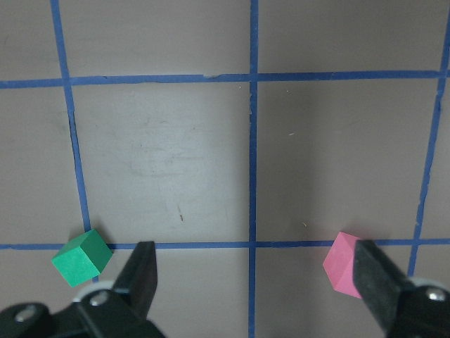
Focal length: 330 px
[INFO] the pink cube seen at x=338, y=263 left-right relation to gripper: right
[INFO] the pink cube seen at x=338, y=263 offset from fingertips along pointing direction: 26 centimeters
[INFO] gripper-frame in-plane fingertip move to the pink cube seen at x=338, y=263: right: 13 centimeters, then down: 15 centimeters
